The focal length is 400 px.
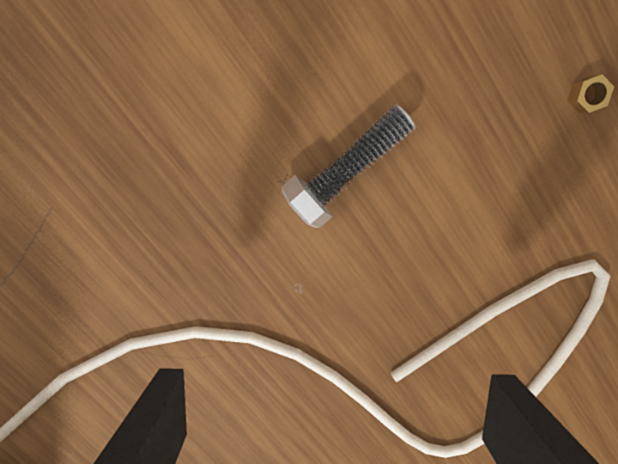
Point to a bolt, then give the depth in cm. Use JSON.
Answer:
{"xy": [359, 156], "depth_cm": 11.8}

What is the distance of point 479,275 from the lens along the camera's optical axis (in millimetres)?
141

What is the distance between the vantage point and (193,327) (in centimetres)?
14.4

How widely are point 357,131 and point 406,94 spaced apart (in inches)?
0.73

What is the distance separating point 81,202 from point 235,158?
0.05m

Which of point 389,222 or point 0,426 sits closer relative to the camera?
point 389,222

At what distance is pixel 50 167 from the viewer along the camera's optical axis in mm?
130

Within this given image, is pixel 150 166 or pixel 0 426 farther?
pixel 0 426

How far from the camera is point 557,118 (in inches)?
4.97

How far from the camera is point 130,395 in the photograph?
0.15 metres

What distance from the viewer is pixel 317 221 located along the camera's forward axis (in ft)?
0.40

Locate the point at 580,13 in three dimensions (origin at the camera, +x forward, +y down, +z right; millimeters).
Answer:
(118, -65, 81)

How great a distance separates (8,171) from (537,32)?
6.81 inches

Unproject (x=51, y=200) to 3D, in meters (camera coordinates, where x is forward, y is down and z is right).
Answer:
(0.133, -0.011, -0.086)

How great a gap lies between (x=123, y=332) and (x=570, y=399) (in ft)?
0.57

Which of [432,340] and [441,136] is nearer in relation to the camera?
[441,136]

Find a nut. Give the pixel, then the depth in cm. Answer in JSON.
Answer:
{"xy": [599, 97], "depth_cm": 12.2}

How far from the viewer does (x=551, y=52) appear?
0.12 m

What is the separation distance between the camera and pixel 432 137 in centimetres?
12.8
